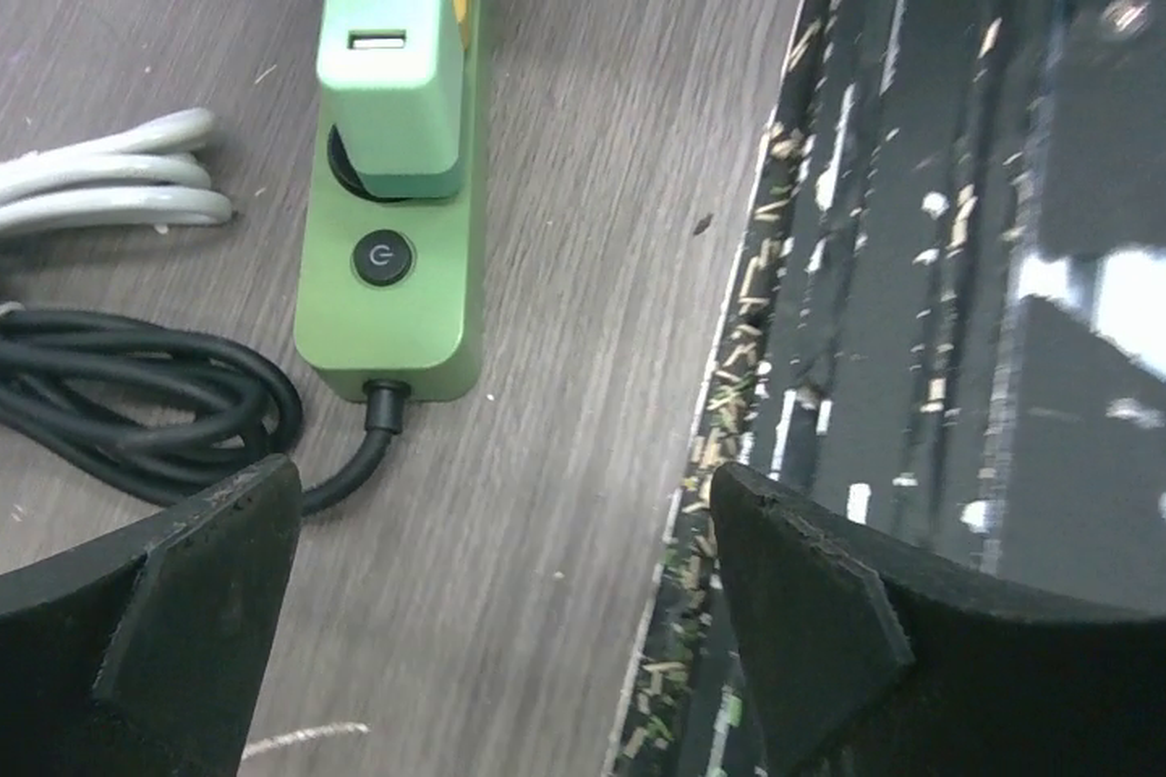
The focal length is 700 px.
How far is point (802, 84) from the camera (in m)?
0.212
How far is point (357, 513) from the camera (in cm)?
19.9
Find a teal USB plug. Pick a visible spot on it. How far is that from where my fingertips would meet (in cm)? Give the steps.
Where the fingertips would meet: at (504, 477), depth: about 14.9 cm
Teal USB plug: at (389, 55), depth: about 14.5 cm
Ahead = object depth - fingertip depth = 14.5 - 14.9 = -0.4 cm
Right of the fingertips: about -2.4 cm
Down from the fingertips: about -8.8 cm
Total distance = sqrt(ahead^2 + right^2 + down^2) = sqrt((-0.4)^2 + (-2.4)^2 + (-8.8)^2) = 9.1 cm
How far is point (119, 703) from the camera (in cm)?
8.1
